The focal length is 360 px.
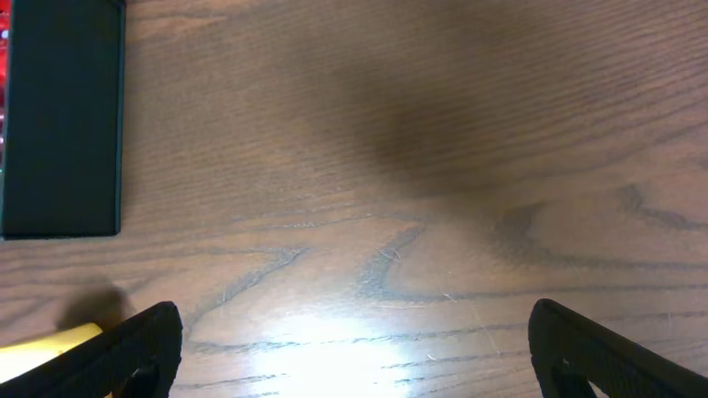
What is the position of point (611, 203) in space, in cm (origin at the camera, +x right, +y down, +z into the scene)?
(16.6, 0.4, 22.7)

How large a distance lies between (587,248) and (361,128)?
16.6 centimetres

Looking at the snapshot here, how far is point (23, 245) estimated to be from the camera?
0.886 feet

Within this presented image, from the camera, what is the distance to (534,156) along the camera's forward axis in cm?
23.5

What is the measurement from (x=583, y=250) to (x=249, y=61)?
0.262 m

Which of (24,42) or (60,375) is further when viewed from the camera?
(24,42)

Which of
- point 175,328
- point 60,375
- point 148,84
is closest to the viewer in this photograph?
point 60,375

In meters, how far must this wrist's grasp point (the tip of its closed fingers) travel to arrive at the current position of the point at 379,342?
0.154

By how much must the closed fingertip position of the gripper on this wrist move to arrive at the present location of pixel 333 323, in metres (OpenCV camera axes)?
(-0.011, 0.049, 0.145)

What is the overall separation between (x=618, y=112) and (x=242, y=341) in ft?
0.961

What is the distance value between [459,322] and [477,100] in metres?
0.148

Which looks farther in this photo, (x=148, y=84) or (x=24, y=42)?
(x=148, y=84)

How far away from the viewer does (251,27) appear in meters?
0.266

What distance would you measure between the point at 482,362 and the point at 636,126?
0.594 ft

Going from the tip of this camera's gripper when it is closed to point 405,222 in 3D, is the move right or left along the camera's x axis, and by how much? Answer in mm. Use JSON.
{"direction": "right", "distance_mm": 37}

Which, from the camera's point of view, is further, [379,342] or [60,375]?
[379,342]

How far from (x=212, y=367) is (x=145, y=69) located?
0.226 meters

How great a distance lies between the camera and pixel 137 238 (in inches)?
10.25

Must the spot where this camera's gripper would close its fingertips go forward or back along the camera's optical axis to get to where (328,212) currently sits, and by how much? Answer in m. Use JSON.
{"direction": "forward", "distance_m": 0.152}

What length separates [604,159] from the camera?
0.230 metres

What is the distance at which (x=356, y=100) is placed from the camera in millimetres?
252

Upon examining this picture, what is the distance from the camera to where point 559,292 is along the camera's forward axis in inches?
8.89

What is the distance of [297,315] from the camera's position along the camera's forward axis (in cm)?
24.3

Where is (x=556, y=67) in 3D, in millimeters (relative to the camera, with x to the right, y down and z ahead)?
(138, -87, 238)

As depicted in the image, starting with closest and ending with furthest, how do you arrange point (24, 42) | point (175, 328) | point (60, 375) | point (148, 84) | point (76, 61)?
1. point (60, 375)
2. point (175, 328)
3. point (24, 42)
4. point (76, 61)
5. point (148, 84)

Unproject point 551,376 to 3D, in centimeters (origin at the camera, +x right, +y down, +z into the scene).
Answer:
(4.7, 4.2, 8.4)

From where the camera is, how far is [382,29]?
0.254 metres
